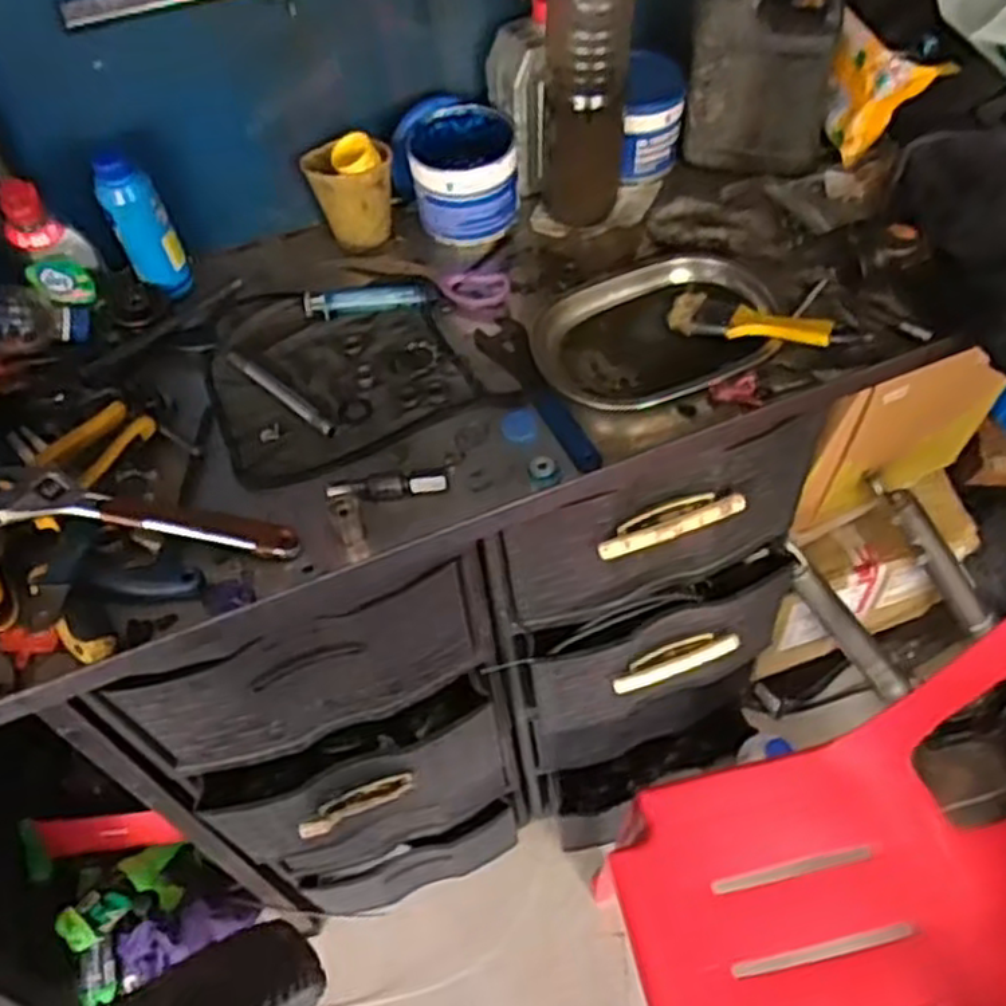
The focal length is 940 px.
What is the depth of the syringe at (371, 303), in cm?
87.1
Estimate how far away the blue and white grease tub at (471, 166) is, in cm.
90.7
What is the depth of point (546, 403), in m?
0.795
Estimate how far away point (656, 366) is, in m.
0.802
